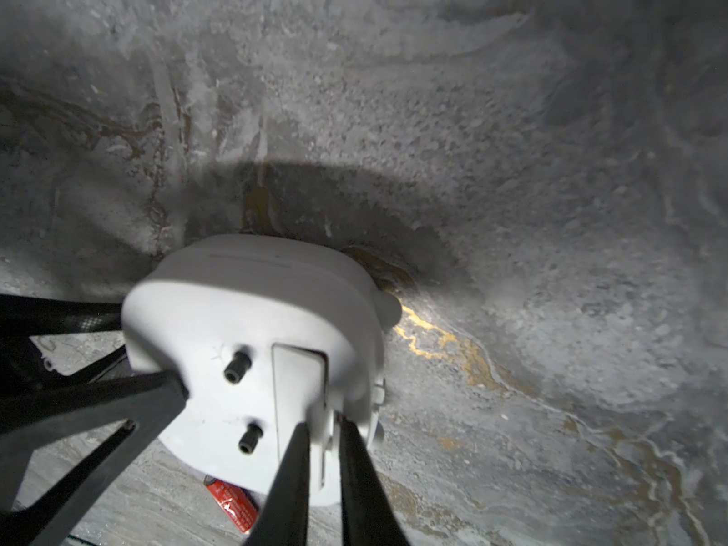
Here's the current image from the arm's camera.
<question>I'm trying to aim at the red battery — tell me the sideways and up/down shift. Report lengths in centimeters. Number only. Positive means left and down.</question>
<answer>6.0, 11.1</answer>
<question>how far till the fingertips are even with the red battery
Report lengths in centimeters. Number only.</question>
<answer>4.5</answer>
